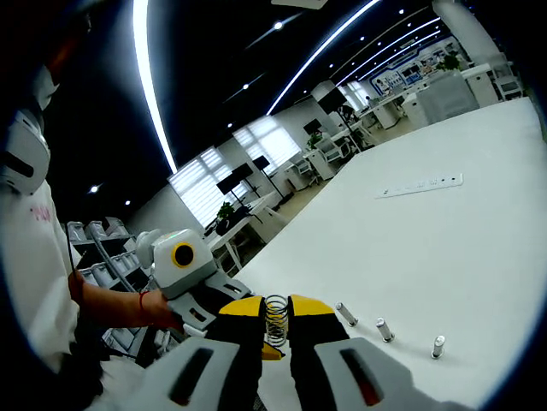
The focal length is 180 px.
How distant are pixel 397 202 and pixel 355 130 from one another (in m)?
3.982

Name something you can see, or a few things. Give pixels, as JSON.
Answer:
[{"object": "spring", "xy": [275, 318]}]

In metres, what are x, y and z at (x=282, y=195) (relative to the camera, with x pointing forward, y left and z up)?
(5.253, -0.162, 0.483)

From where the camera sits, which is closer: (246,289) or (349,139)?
(246,289)

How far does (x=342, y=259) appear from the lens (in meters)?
0.402

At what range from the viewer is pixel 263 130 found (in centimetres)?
526.2

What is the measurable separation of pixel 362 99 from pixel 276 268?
7.684 metres

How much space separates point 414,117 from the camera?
5.559 ft

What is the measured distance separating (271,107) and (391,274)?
5831 millimetres

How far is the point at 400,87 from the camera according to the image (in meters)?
4.068

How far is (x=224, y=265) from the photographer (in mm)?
2392

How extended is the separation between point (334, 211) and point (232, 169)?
180.13 inches

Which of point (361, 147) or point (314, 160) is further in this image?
point (314, 160)

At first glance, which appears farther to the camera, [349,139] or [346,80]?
[346,80]

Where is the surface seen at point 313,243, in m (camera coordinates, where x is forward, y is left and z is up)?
(0.569, -0.117, -0.101)

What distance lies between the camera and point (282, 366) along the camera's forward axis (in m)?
0.234

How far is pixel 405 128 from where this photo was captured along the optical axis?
3.245 metres

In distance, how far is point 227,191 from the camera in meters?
4.420
